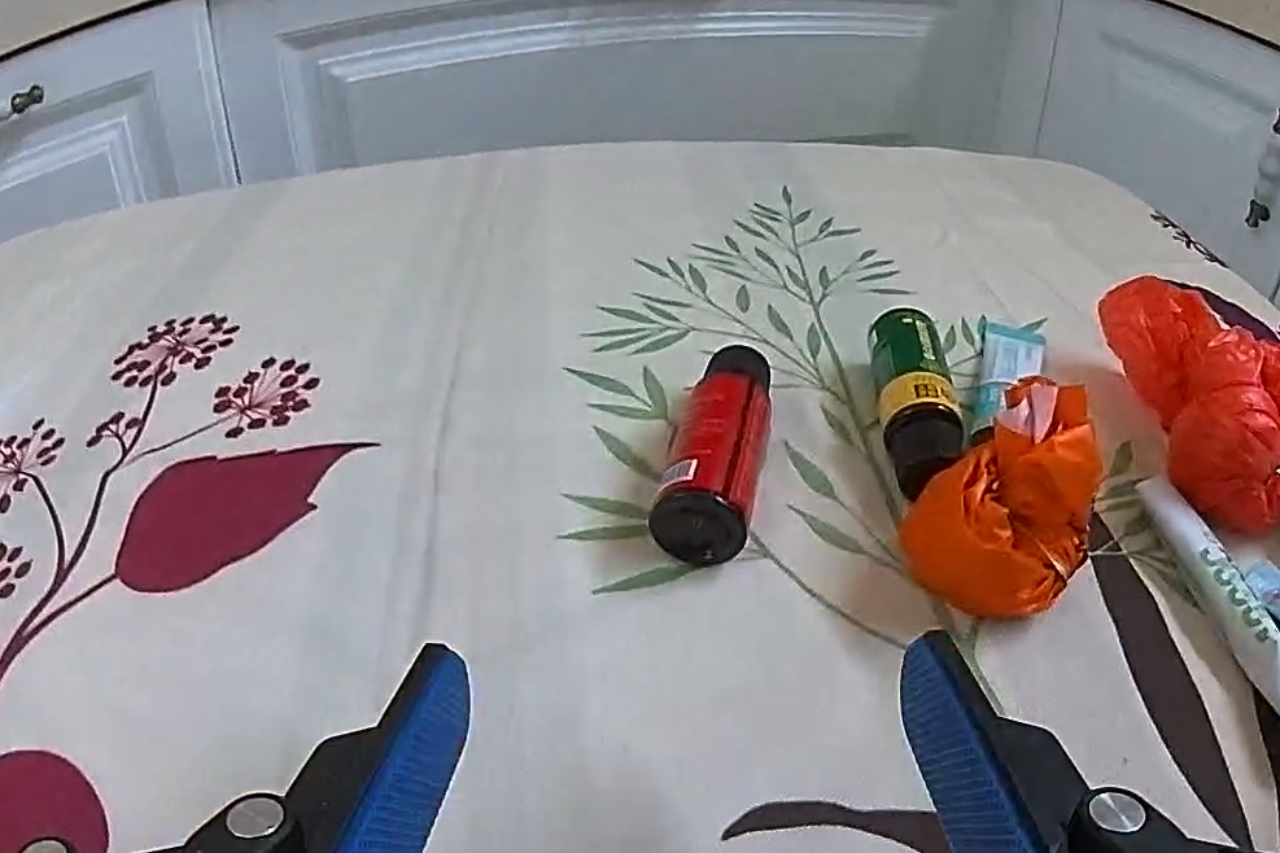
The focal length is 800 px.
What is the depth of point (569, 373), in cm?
25.0
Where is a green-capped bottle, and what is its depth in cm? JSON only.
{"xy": [913, 397], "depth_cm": 21.2}
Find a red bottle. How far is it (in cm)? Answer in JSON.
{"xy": [712, 449], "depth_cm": 19.0}
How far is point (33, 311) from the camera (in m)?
0.294
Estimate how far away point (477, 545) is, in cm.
19.3
